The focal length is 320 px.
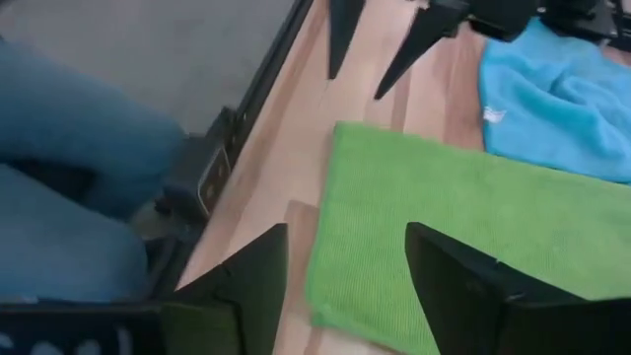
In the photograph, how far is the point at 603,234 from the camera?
305 millimetres

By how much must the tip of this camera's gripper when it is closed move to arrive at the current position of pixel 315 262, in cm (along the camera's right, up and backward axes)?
(-1.2, -4.6, -13.8)

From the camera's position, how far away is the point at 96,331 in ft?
0.114

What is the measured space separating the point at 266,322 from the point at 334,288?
170 millimetres

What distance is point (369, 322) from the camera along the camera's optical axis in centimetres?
23.2

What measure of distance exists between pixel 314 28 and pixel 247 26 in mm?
103

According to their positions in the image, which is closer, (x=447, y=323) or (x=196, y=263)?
(x=447, y=323)

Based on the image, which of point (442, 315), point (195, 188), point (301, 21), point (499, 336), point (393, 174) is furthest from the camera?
point (301, 21)

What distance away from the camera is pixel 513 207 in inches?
11.68

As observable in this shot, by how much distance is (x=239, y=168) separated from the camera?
277 millimetres

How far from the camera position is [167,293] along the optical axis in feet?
0.718

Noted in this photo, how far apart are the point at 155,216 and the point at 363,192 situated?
0.173 metres

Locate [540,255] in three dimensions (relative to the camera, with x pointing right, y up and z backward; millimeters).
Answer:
(197, -68, -278)

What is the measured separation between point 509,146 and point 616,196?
12.3 centimetres

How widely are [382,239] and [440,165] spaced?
10.5 cm

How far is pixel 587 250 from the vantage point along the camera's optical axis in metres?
0.291

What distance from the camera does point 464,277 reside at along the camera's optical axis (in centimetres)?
7.2

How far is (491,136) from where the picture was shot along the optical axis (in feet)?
1.108

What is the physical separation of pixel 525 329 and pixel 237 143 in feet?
0.867

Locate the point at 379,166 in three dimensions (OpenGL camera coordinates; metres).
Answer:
(0.059, 0.012, -0.302)

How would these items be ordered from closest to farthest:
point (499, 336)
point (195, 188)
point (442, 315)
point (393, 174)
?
point (499, 336)
point (442, 315)
point (195, 188)
point (393, 174)

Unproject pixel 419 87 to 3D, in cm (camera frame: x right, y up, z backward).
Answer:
(11.8, 10.5, -36.7)

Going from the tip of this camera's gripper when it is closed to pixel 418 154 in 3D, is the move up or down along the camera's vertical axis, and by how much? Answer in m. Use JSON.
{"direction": "up", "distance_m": 0.043}

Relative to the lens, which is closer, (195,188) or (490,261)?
(490,261)

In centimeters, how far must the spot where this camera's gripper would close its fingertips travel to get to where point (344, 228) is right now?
15.8

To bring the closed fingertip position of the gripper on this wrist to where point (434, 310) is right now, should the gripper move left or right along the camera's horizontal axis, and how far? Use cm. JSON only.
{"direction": "right", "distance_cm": 2.2}

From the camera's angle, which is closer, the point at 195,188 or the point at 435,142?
the point at 195,188
